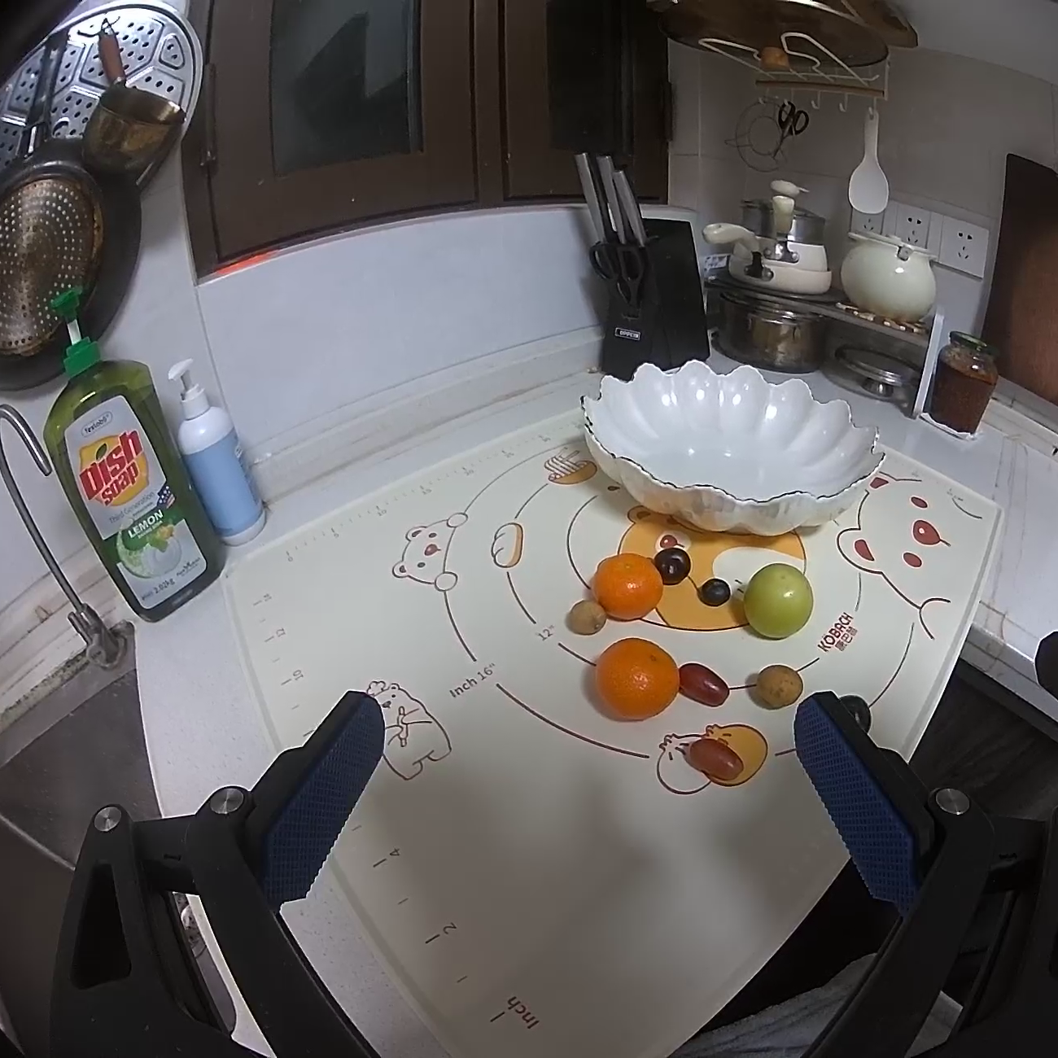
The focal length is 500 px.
Query: If the green apple were knocked straight sideways toward the farther of the photo's left and right edges, which edge would it head for, right or left? Return JSON.
Result: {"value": "left"}
Query: On which side should I place a label so it sits over the green apple, left or right? Return JSON.
Result: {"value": "right"}
